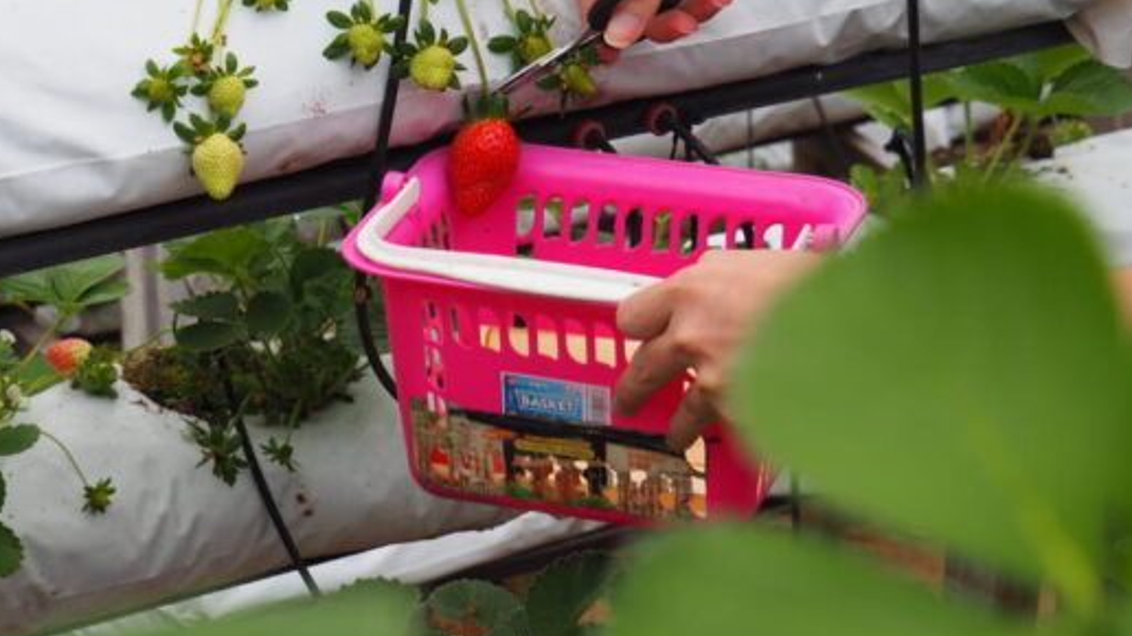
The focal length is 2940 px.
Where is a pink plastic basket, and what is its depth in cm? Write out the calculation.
Pixel: (558, 325)
Endpoints: (404, 413), (834, 180)
Apparent size = √((834 - 404)² + (413 - 180)²) = 489 px
True size ≈ 19.6 cm
Distance from the camera = focal length × true size / apparent size = 2940 × 19.6 / 489 = 117.8 cm
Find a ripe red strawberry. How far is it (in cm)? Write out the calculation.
Pixel: (481, 163)
Endpoints: (463, 213), (496, 115)
Apparent size = √((496 - 463)² + (213 - 115)²) = 103 px
True size ≈ 4.4 cm
Distance from the camera = focal length × true size / apparent size = 2940 × 4.4 / 103 = 125.6 cm
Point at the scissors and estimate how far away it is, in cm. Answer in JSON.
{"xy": [606, 9], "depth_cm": 121.8}
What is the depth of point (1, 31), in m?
1.187
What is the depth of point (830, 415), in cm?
52.8
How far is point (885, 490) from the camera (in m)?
0.527
